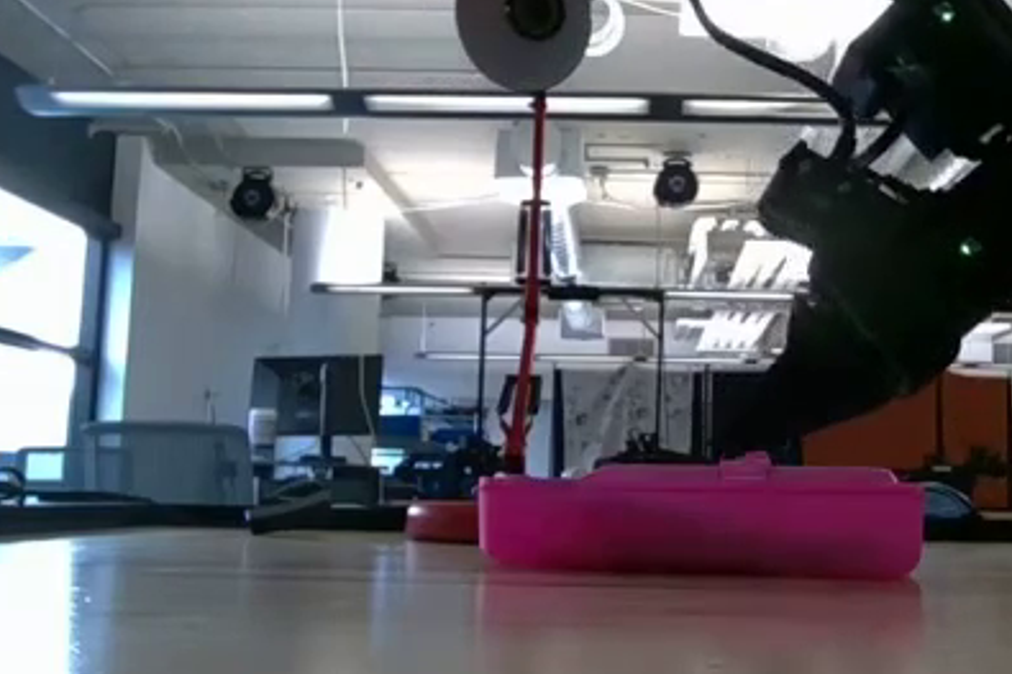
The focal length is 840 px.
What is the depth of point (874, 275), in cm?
29.4
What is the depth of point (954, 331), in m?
0.290
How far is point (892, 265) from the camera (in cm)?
29.2
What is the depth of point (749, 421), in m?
0.374
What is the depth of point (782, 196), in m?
0.369
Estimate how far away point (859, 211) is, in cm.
35.3
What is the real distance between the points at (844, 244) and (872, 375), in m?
0.066
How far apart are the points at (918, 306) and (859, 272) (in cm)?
2.3
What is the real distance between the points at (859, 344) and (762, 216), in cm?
9.1
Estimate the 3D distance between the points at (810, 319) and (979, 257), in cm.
7.7
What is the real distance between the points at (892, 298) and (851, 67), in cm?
14.6
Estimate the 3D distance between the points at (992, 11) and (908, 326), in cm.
17.8
